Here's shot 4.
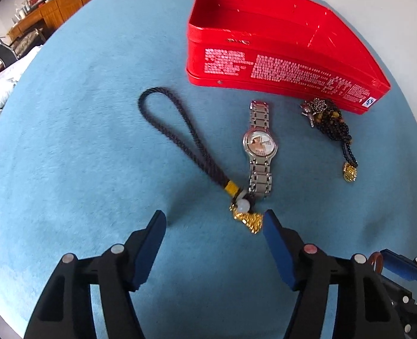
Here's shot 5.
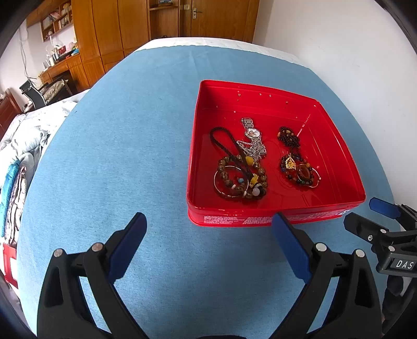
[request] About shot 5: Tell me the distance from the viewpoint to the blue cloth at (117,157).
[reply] About 0.234 m from the camera.
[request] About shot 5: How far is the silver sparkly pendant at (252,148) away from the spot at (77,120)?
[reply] ~0.410 m
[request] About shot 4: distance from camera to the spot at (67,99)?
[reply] About 0.154 m.
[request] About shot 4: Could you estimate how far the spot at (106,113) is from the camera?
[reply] It's roughly 0.149 m from the lens.
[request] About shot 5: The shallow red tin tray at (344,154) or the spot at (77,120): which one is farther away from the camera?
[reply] The more distant is the spot at (77,120).
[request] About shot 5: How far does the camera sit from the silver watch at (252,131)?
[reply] It's 0.264 m away.
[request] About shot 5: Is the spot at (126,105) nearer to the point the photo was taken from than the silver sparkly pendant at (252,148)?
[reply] nope
